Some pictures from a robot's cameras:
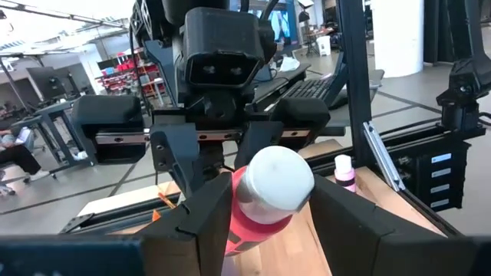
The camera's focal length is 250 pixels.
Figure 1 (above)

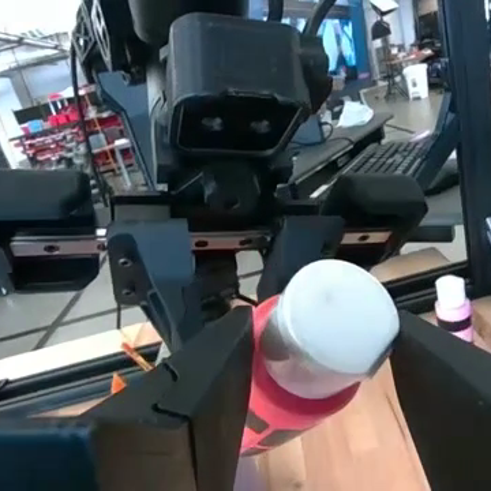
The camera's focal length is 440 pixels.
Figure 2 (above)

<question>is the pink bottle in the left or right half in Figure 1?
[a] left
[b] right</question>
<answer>[b]</answer>
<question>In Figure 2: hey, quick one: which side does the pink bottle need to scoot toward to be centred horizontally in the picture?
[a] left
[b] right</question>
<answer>[a]</answer>
